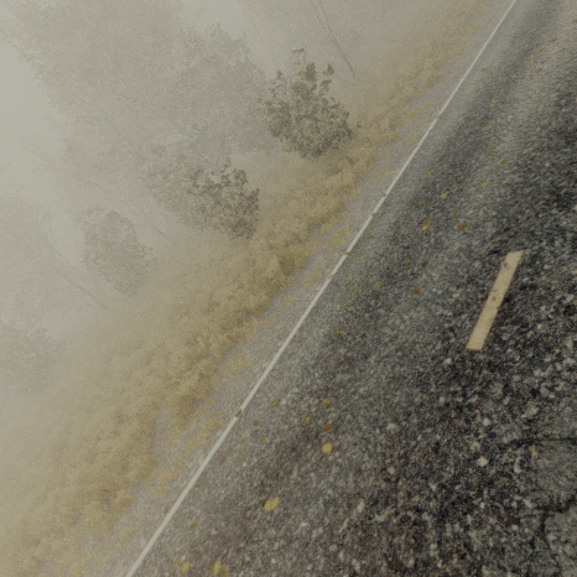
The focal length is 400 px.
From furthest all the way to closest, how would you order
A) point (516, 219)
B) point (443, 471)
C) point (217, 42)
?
point (217, 42), point (516, 219), point (443, 471)

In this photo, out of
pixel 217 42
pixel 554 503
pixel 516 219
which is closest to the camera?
pixel 554 503

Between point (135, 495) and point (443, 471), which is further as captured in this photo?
point (135, 495)

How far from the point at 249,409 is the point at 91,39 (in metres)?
20.6

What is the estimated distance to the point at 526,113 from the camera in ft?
24.1

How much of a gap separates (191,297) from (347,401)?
931cm

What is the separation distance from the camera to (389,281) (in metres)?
6.51

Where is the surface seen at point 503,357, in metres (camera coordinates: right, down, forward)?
(2.17, 0.69, 4.22)

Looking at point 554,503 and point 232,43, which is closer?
point 554,503

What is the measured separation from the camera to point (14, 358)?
19370 mm

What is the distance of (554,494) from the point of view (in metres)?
3.17

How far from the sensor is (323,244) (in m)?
9.94

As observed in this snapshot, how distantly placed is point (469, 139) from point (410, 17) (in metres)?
25.0

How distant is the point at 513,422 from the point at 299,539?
2.44 meters

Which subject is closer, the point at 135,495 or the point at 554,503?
the point at 554,503

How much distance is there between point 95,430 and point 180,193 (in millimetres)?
12051

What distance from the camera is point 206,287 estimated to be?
13406 millimetres

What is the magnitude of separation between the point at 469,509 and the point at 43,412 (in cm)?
1759

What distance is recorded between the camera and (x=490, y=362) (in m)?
4.27

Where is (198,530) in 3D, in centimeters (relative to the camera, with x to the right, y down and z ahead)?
(-123, 326, 543)

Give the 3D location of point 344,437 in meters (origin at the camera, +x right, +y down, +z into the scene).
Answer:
(0.65, 1.76, 4.83)

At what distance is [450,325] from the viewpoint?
4.99m

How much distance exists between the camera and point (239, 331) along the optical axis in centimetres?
923
